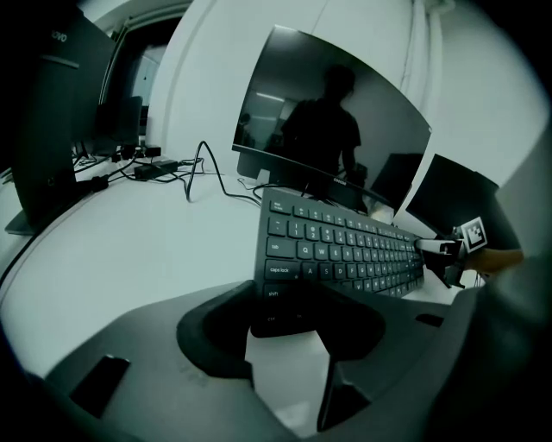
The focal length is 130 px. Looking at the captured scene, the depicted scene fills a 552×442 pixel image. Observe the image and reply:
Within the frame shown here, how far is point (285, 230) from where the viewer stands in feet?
0.35

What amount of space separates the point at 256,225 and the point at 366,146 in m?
0.37

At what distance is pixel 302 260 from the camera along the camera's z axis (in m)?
0.10

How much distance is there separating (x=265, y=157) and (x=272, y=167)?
10.3 cm

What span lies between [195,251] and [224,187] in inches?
9.18

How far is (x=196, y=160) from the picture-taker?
0.22 metres

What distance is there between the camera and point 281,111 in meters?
0.25

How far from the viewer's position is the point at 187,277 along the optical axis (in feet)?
0.38

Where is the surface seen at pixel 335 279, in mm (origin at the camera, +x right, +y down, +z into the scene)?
(50, 52, 103)

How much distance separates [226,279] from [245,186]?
0.30 m

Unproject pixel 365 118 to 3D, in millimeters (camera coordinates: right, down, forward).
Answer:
(234, -271, 258)

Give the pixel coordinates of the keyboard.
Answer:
(345, 245)

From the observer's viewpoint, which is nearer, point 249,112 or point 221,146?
point 249,112

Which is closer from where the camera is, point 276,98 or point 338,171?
point 276,98

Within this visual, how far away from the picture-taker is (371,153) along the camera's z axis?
12.11 inches

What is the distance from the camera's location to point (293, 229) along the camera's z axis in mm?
106

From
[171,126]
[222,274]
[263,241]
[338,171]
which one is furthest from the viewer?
[171,126]

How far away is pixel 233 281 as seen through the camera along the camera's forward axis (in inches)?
5.12
